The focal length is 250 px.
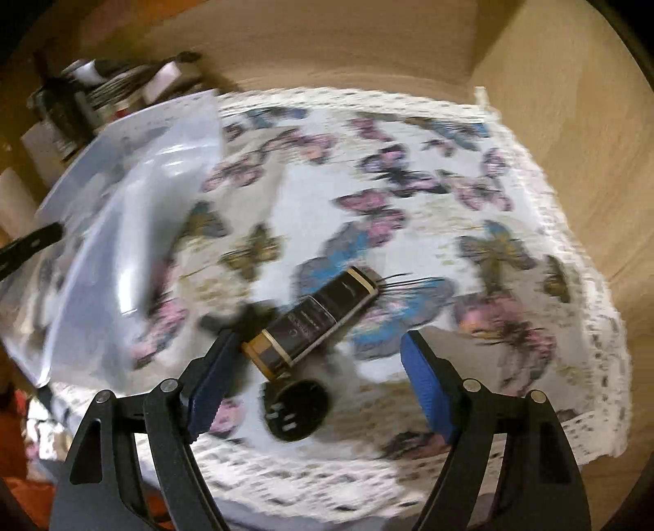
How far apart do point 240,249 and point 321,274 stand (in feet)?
0.20

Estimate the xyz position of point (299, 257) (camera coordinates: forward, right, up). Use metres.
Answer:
(0.164, -0.014, 0.009)

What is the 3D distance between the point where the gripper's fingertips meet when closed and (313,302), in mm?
21

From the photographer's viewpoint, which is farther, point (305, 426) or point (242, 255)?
point (242, 255)

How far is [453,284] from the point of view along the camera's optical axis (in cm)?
14.4

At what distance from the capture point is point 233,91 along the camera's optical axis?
32.7 centimetres

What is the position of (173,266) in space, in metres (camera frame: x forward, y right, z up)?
(0.162, -0.107, 0.003)

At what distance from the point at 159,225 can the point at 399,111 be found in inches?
11.78

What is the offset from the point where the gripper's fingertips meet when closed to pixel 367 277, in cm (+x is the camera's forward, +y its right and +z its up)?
(1.5, 2.6, 3.3)

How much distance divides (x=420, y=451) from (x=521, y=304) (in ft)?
0.38

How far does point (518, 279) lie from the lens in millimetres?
141

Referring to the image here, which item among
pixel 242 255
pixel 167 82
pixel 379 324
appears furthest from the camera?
pixel 167 82

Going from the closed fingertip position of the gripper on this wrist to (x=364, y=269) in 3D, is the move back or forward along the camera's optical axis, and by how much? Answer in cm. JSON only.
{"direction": "forward", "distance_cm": 2.7}

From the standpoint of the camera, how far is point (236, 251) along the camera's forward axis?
0.550 ft

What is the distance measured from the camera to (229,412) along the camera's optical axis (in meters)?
0.11

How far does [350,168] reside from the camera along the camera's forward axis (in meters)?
0.21

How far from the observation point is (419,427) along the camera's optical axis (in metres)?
0.10

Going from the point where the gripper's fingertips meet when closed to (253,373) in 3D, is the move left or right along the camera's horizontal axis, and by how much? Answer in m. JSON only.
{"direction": "left", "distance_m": 0.037}

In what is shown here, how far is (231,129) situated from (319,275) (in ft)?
0.76

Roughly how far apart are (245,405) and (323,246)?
10.9 centimetres

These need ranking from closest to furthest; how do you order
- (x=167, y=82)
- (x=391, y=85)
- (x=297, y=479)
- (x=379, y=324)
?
(x=297, y=479) < (x=379, y=324) < (x=167, y=82) < (x=391, y=85)

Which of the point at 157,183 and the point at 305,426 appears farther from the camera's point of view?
the point at 157,183

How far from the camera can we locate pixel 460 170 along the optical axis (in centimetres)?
20.9

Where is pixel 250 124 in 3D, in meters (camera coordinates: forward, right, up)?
(0.264, -0.086, 0.180)

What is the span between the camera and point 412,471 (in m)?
0.09

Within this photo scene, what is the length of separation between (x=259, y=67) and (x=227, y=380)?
16.66 inches
